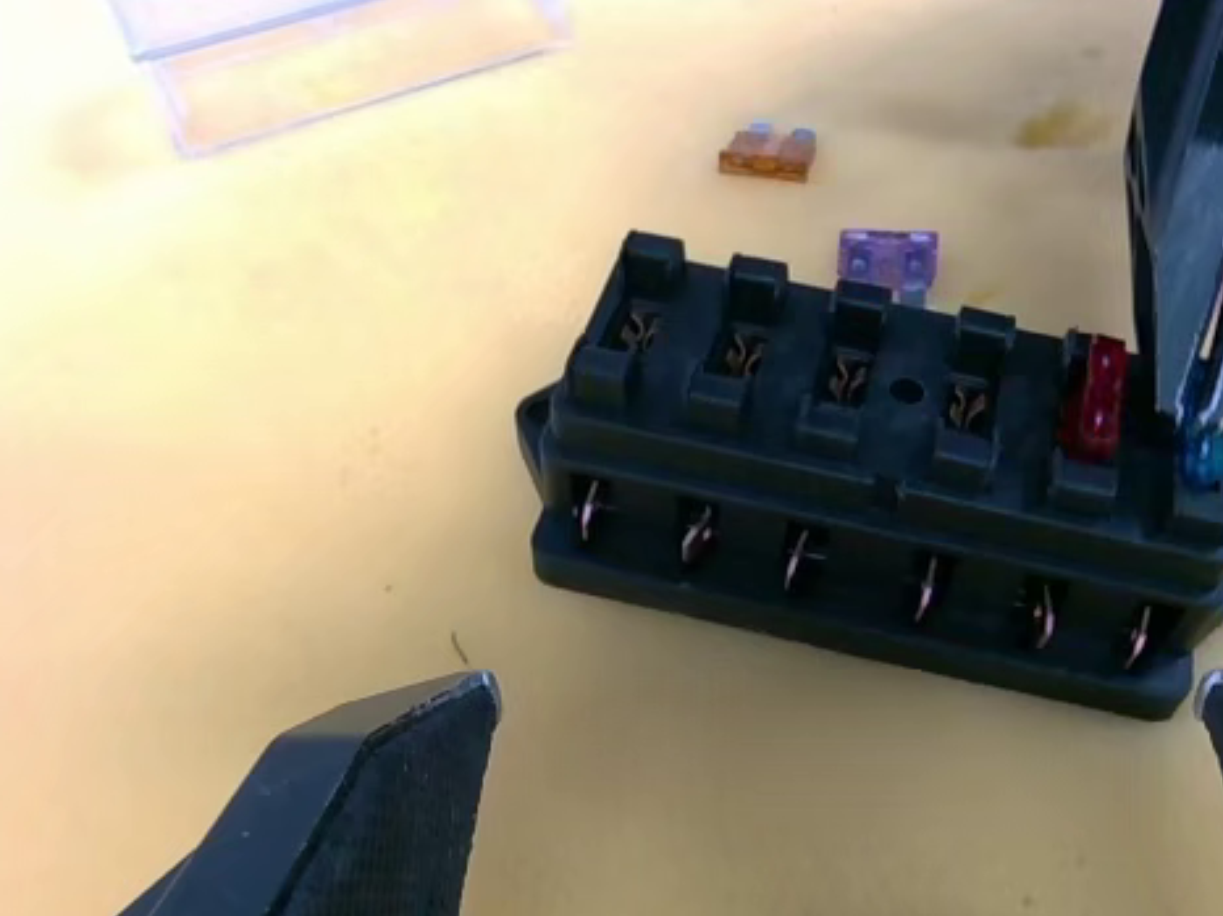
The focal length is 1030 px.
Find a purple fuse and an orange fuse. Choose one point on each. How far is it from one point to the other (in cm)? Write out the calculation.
Purple fuse: at (888, 258), depth ≈ 18.4 cm
Orange fuse: at (770, 156), depth ≈ 20.2 cm
Difference in the image plane ≈ 3.4 cm
Depth difference = 20.2 - 18.4 = 1.8 cm
Straight-line distance = sqrt(difference in the image plane^2 + depth difference^2) = sqrt(3.4^2 + 1.8^2) = 3.8 cm
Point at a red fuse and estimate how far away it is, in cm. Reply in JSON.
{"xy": [1100, 392], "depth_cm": 13.2}
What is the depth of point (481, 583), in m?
0.151
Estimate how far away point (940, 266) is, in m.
0.190
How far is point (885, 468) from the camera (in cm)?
13.1
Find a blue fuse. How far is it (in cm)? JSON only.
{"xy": [1203, 460], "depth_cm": 12.7}
